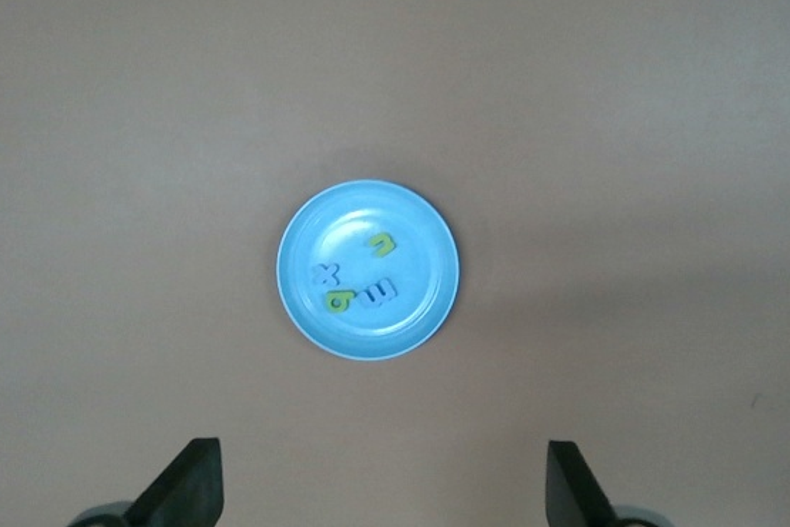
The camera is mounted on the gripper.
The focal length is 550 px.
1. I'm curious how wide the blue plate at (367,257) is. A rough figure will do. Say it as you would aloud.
Twenty centimetres.
